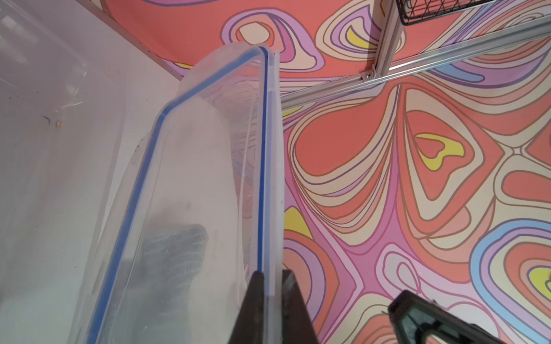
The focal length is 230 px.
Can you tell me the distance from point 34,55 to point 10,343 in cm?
24.5

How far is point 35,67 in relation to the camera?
8.71 inches

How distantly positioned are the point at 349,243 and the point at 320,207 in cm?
11.0

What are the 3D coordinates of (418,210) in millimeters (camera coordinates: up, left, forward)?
(-84, -346, 572)

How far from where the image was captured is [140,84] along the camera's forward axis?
358 mm

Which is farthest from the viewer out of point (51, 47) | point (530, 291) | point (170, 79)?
point (530, 291)

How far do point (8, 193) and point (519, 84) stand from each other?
0.92 metres

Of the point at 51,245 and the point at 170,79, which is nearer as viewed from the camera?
the point at 51,245

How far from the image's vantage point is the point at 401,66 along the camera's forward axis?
0.61 m

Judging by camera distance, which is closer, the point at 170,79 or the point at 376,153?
the point at 170,79

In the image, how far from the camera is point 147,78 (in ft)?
1.23

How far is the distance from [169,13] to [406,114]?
1.937ft

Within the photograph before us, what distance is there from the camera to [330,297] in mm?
598

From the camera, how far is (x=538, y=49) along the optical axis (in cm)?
55.4

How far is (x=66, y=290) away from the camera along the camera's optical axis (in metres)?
0.22

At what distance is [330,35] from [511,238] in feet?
1.87

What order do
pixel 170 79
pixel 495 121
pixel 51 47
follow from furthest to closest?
1. pixel 495 121
2. pixel 170 79
3. pixel 51 47

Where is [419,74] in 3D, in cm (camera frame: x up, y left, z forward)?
(25.2, -39.1, 61.9)

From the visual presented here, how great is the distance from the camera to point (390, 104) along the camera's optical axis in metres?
0.63

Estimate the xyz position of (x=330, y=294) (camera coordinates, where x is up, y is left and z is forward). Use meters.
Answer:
(-0.284, -0.138, 0.598)

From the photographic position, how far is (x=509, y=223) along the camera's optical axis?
522 mm

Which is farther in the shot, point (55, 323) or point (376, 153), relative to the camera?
point (376, 153)

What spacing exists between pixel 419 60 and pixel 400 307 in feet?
2.20
